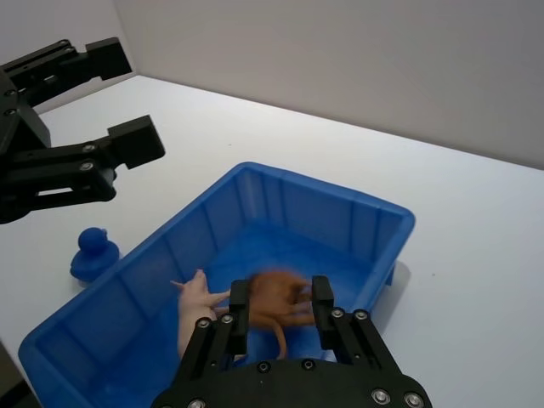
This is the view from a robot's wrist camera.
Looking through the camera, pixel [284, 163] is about 0.468 metres away.
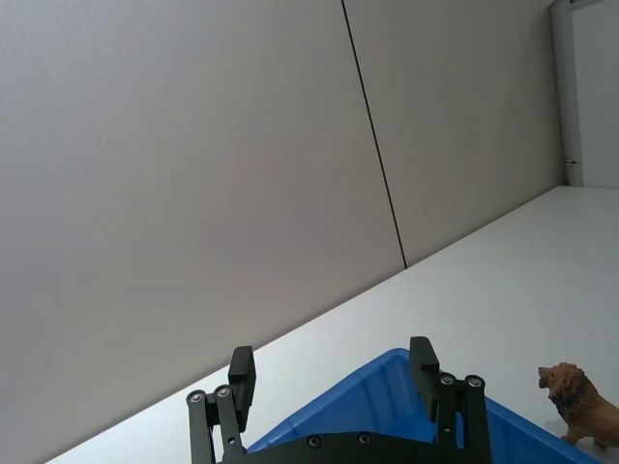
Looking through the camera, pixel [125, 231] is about 0.451 metres away.
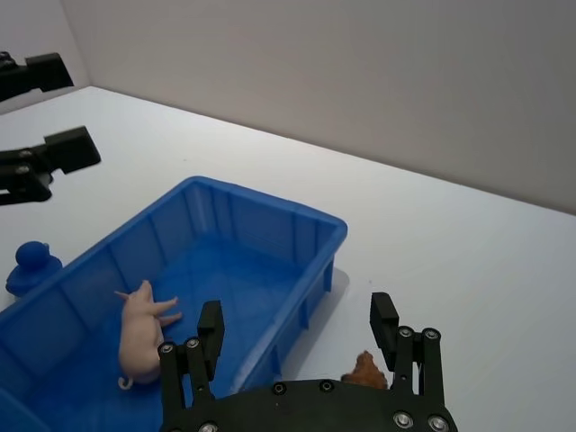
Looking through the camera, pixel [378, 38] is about 0.432 metres away.
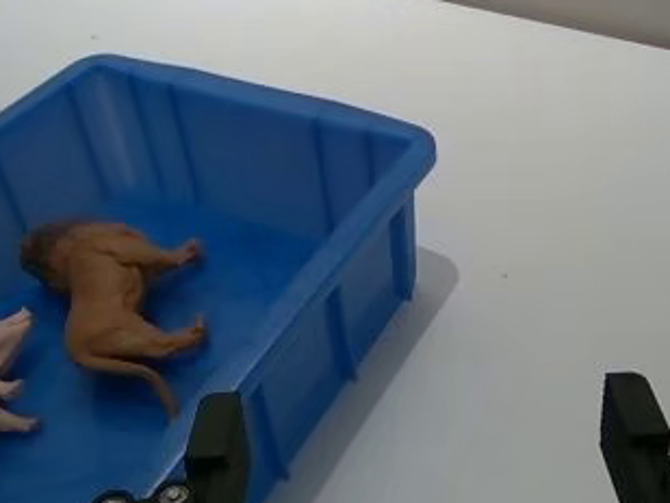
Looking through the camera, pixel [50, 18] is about 0.590 metres away.
